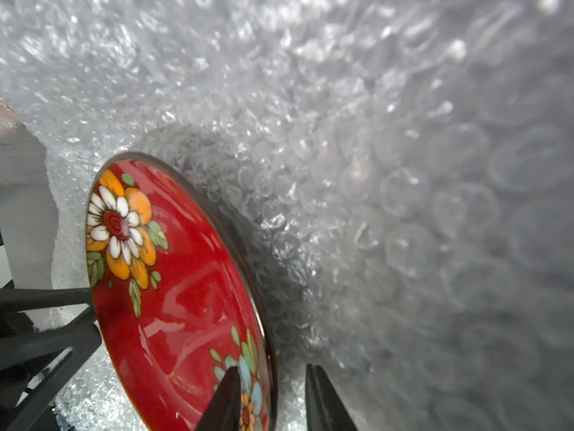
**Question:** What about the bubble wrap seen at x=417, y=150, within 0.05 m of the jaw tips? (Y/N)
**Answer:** N

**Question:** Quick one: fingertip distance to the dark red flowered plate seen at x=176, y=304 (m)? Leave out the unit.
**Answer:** 0.076

